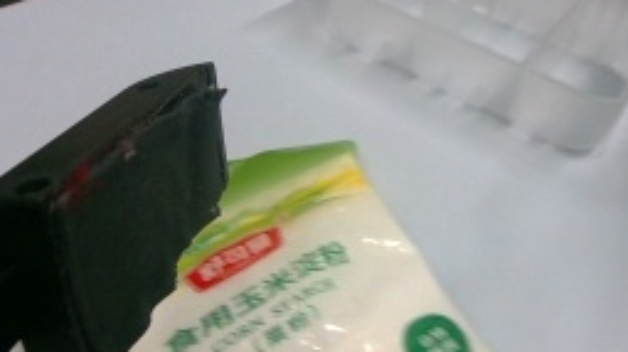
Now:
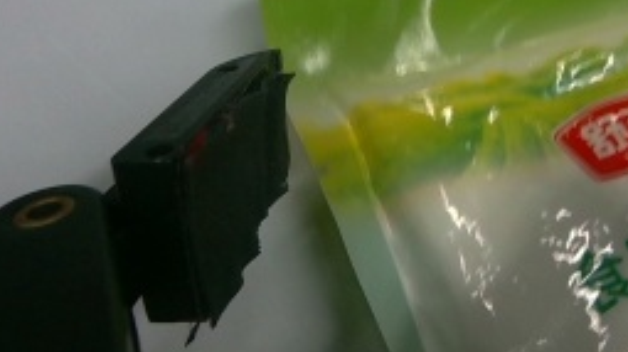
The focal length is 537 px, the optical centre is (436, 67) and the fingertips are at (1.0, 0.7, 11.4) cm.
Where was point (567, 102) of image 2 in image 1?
[199, 256]
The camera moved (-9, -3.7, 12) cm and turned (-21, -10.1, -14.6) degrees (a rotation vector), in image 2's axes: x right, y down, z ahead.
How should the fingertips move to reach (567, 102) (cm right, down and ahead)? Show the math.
Match in image 1: (199, 256)
Lens distortion: small
Without the rotation = (199, 256) rotated by (21, 10.1, 14.6) degrees = (300, 1)
Parallax in x = 300 − 567 = -267 px
Pixels from centre = 300 − 436 = -136 px
Depth = (focal length × move right − pixels from centre × move ahead) / parallax = (537 × (-9) − (-136) × 12) / (-267) = (-4833 − (-1632)) / (-267) = -3201 / (-267) = 12.0 cm
Right of the camera = (x − centre x) × depth / focal length = (567 − 436) × 12.0 / 537 = 2.9 cm
Down from the camera = (y − centre y) × depth / focal length = (102 − 67) × 12.0 / 537 = 0.8 cm
Offset = (right, down, depth) − fingertips = (2.9, 0.8, 12.0) − (1.0, 0.7, 11.4) = (1.9, 0.1, 0.6) cm
Between the fingers? maybe
